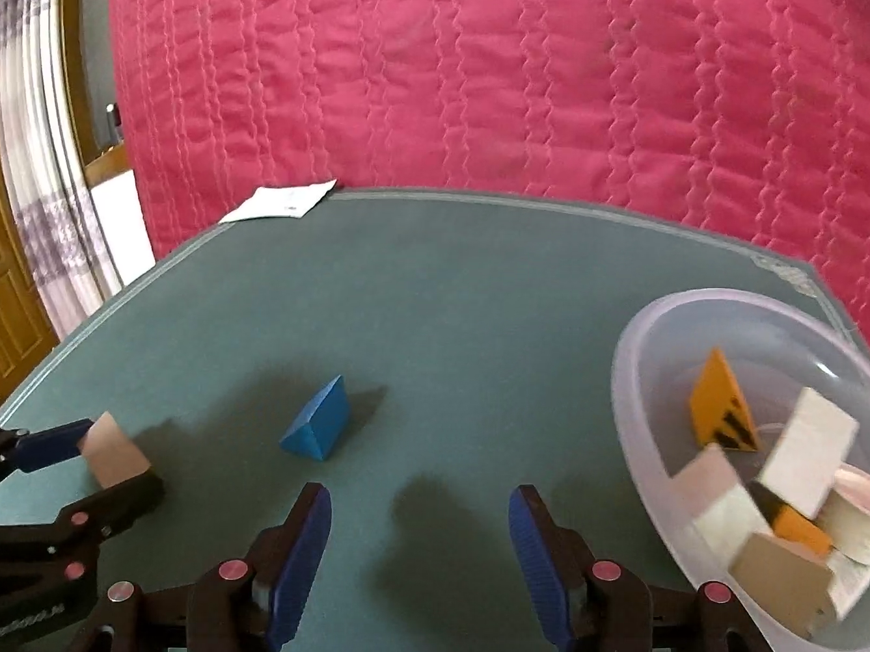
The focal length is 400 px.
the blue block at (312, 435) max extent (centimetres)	3.6
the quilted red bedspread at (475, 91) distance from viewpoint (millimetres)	365
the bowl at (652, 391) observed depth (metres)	0.165
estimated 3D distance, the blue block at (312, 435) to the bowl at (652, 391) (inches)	6.1
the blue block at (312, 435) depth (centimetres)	16.3
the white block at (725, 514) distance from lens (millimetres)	97
